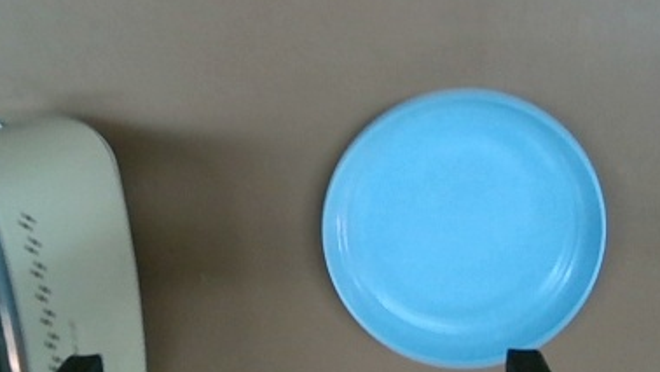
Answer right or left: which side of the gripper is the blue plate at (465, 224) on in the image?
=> right
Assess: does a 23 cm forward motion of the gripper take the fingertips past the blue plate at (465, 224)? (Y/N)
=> N
